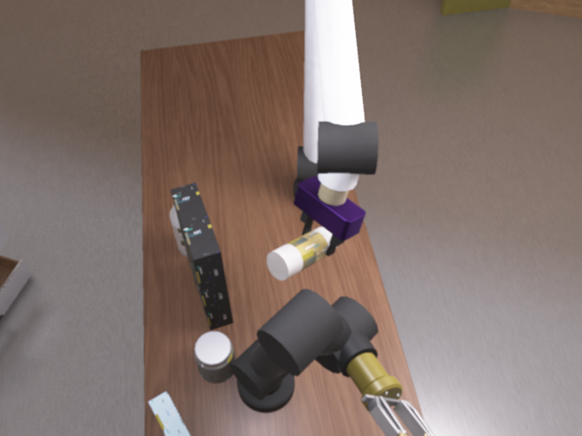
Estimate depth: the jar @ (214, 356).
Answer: 1.28 metres or so.
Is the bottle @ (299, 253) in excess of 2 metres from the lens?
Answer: no
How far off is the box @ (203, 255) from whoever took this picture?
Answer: Depth: 1.19 metres.
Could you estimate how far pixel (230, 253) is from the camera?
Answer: Maybe 1.56 metres.
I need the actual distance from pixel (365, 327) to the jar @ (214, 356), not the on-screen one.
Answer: Close to 0.36 metres.
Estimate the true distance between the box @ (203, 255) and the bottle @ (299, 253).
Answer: approx 0.19 metres
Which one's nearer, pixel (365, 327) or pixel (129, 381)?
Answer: That would be pixel (365, 327).
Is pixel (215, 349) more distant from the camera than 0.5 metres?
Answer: yes
